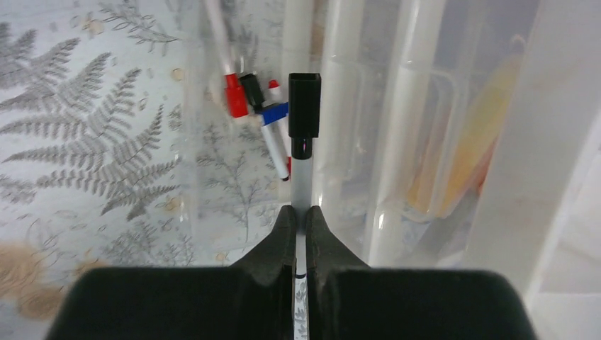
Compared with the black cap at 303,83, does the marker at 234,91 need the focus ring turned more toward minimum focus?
no
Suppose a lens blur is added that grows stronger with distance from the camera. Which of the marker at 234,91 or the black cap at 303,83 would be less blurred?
the black cap
